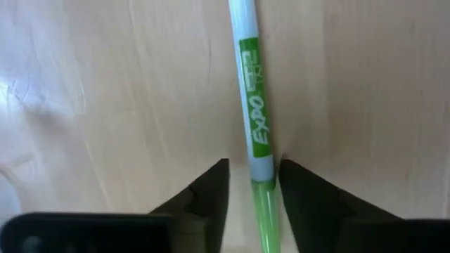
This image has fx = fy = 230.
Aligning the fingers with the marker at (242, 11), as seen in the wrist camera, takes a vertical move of seven centimetres up.
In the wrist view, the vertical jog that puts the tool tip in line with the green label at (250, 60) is five centimetres up.
